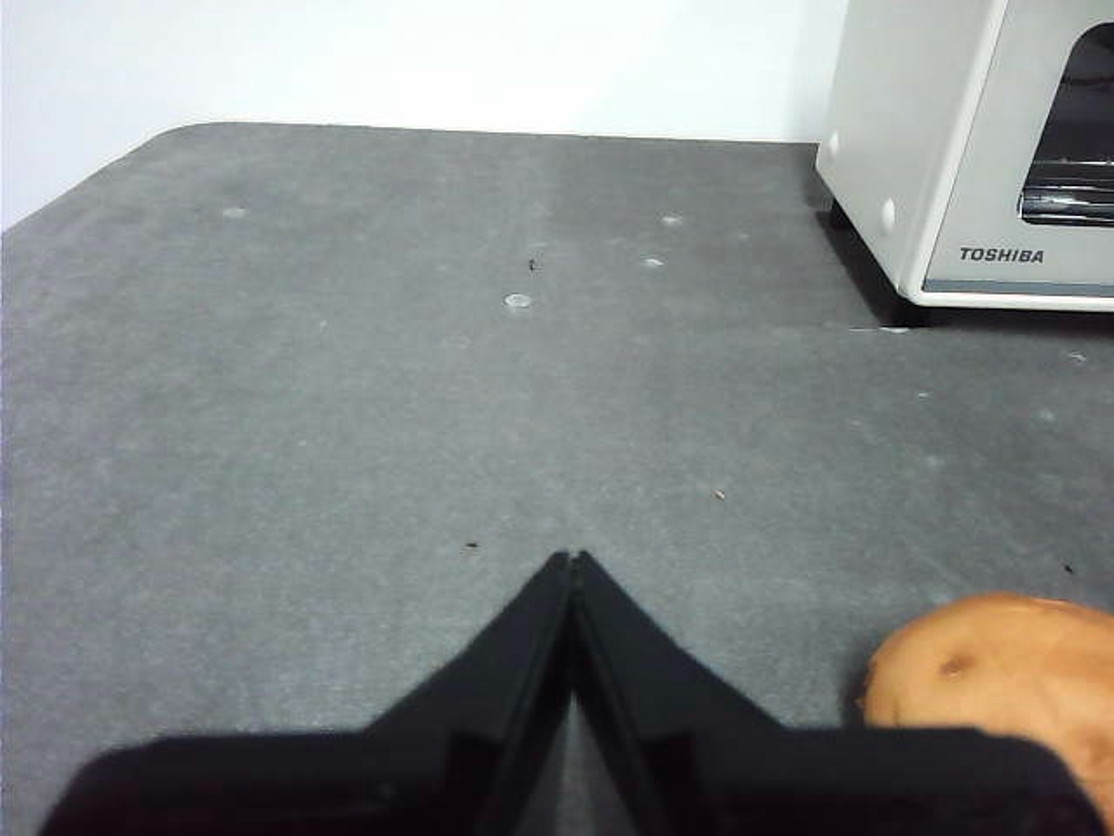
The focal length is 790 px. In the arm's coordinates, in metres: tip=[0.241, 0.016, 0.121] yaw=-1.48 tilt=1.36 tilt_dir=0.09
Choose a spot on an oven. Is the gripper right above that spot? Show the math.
Oven: pixel (975, 159)
Spot straight below the gripper: below the image
Gap right in the image ≈ 0.183 m
Gap up in the image ≈ 0.284 m
Image right, in the arm's axes = (cos(yaw), sin(yaw)) = (cos(-1.48), sin(-1.48)) = (0.091, -0.996)
Image up, in the arm's axes = (-sin(yaw), cos(yaw)) = (0.996, 0.091)
Move = gap right × image right + gap up × image up = 0.183 × (0.091, -0.996) + 0.284 × (0.996, 0.091) = (0.300, -0.156) m
New position = tip + move = (0.241, 0.016) + (0.300, -0.156) = (0.541, -0.140) m
Distance to move = √(0.300² + (-0.156)²) = 0.338 m
Lined up (within 0.02 m)? 0.338 ≥ 0.02, so no
